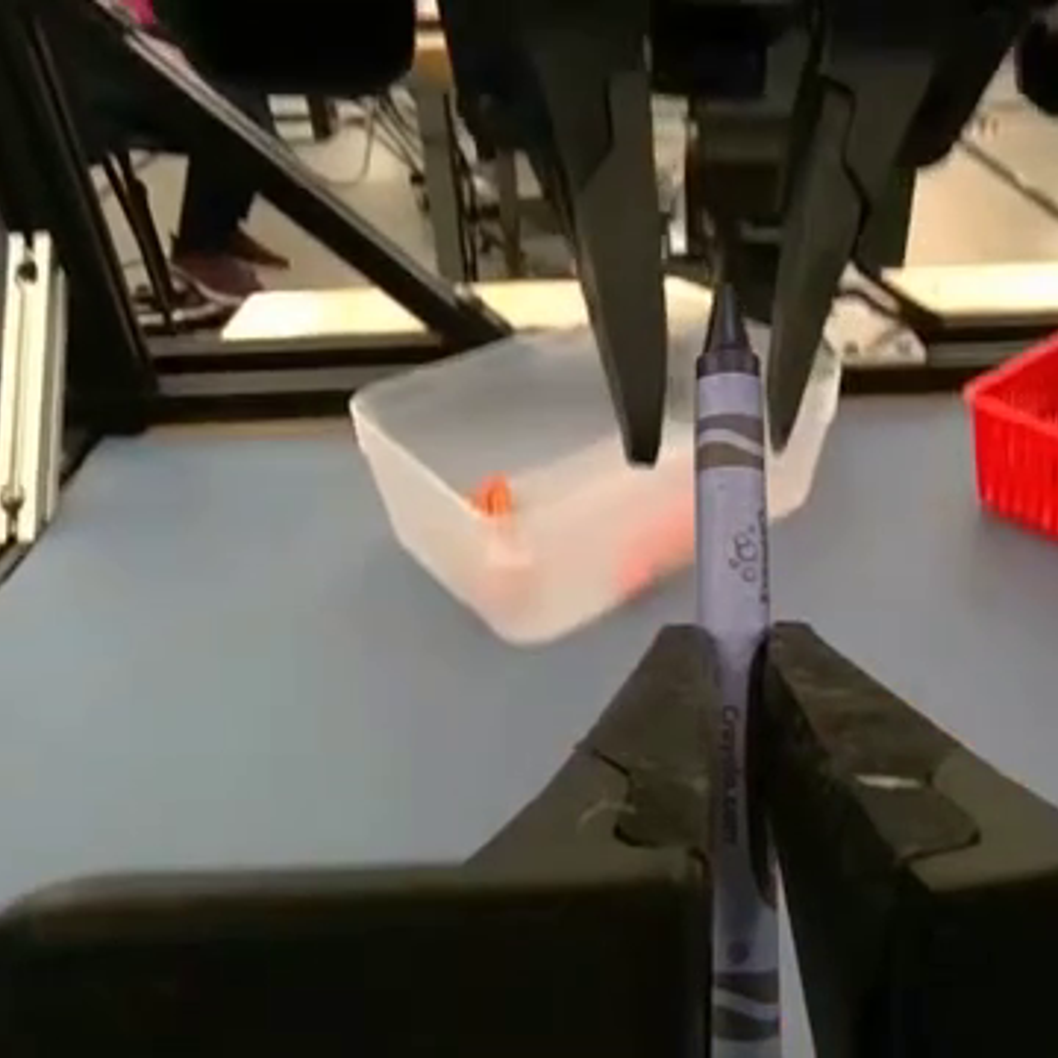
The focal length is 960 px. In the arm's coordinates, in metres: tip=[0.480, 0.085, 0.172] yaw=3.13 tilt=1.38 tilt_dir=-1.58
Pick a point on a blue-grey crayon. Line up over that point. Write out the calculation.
Blue-grey crayon: pixel (753, 1012)
Spot straight below the gripper: (741, 688)
Offset right in the picture: about -0.001 m
Offset up in the picture: about -0.029 m
Picture right, in the arm's axes = (cos(yaw), sin(yaw)) = (cos(3.13), sin(3.13)) = (-1.000, 0.012)
Picture up, in the arm's axes = (-sin(yaw), cos(yaw)) = (-0.012, -1.000)
Move = offset right * picture right + offset up * picture up = -0.001 * (-1.000, 0.012) + (-0.029) * (-0.012, -1.000) = (0.001, 0.029) m
New position = tip + move = (0.480, 0.085) + (0.001, 0.029) = (0.481, 0.114) m
Length of the move = sqrt(0.001^2 + 0.029^2) = 0.029 m
Lined up before the move (within 0.02 m)? 0.029 >= 0.02, so no
